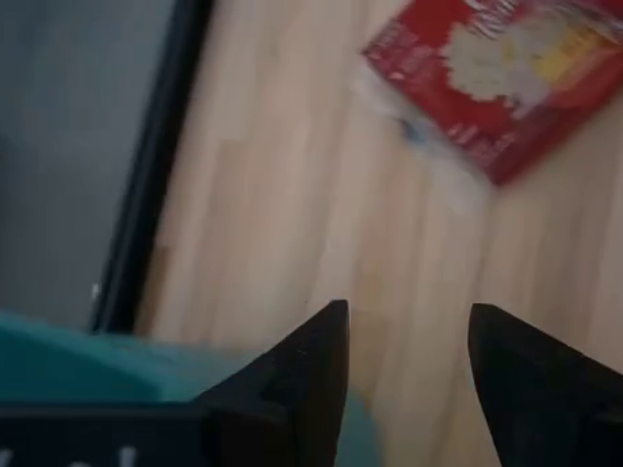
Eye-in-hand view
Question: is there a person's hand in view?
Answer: no, there's no hand to be seen here.

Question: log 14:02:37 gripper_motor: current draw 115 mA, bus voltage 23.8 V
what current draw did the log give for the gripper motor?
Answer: 115 mA

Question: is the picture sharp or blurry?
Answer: pretty blurry and a bit dim

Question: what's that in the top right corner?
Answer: a red packet with a picture on it

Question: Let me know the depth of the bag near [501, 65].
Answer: I'd say 21.2 cm.

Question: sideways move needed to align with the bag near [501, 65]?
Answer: 5.1 cm to the right or so.

